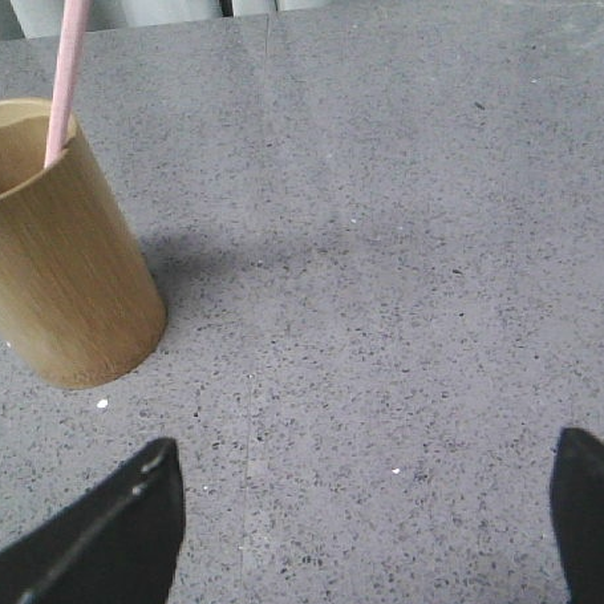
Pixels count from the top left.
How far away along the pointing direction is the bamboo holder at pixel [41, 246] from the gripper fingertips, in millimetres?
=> 172 mm.
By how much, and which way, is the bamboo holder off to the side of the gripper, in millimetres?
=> Left 142 mm.
